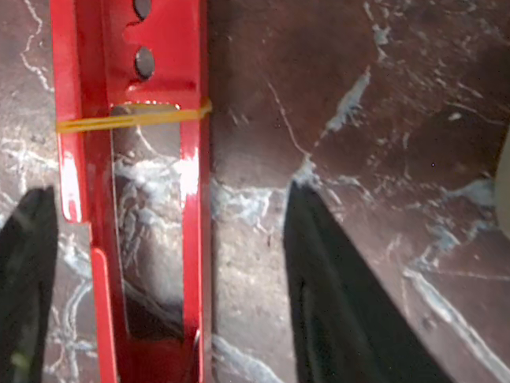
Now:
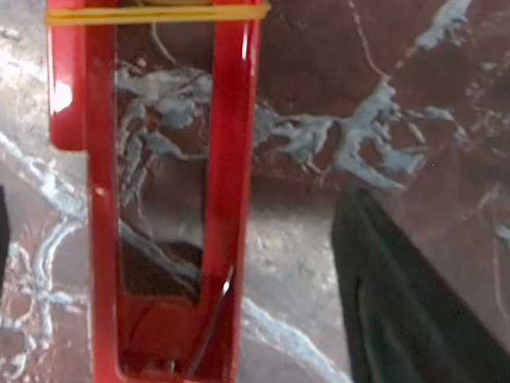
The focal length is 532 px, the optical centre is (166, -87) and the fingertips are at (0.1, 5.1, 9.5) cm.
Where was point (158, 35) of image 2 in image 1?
[142, 133]
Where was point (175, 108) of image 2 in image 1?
[157, 188]
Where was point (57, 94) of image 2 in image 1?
[69, 182]
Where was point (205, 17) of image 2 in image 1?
[168, 119]
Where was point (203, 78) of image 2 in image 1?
[176, 164]
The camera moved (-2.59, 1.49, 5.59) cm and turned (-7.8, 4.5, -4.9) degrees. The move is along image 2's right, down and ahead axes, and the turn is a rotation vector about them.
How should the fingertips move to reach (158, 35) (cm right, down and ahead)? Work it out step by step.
In image 1: (142, 133)
Lens distortion: small
With the camera's turn undone = (142, 133) rotated by (7.8, -4.5, 4.9) degrees = (87, 49)
Shift in x = 87 - 158 = -71 px
Pixels from centre = 87 - 166 = -79 px
Depth = (focal length * move right - pixels from centre * move ahead) / shift = (532 * (-2.59) - (-79) * 5.59) / (-71) = (-1377.88 - (-441.61)) / (-71) = -936.27 / (-71) = 13.2 cm
Right of the camera ≈ -0.2 cm
Down from the camera ≈ 2.8 cm
From the fingertips = (right, down, depth) - fingertips = (-0.2, 2.8, 13.2) - (0.1, 5.1, 9.5) = (-0.3, -2.3, 3.7) cm
Between the fingers? no
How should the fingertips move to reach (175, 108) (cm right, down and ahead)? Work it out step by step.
In image 1: (157, 188)
Lens distortion: small
With the camera's turn undone = (157, 188) rotated by (7.8, -4.5, 4.9) degrees = (97, 100)
Shift in x = 97 - 175 = -78 px
Pixels from centre = 97 - 166 = -69 px
Depth = (focal length * move right - pixels from centre * move ahead) / shift = (532 * (-2.59) - (-69) * 5.59) / (-78) = (-1377.88 - (-385.71)) / (-78) = -992.17 / (-78) = 12.7 cm
Right of the camera ≈ 0.2 cm
Down from the camera ≈ 4.3 cm
From the fingertips = (right, down, depth) - fingertips = (0.2, 4.3, 12.7) - (0.1, 5.1, 9.5) = (0.1, -0.8, 3.2) cm
Between the fingers? no
